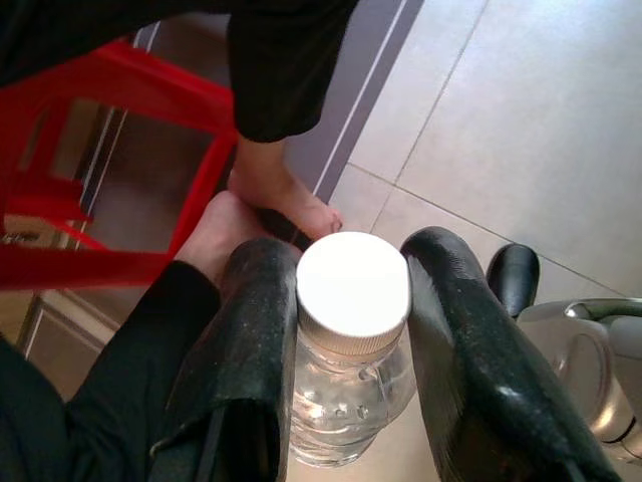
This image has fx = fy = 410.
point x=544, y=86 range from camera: 605 mm
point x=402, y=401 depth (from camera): 119 mm
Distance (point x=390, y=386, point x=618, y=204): 634 mm
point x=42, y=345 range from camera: 878 mm
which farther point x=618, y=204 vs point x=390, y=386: Point x=618, y=204
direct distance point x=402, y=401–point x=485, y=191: 573 mm
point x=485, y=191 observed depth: 630 mm
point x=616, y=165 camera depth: 585 mm
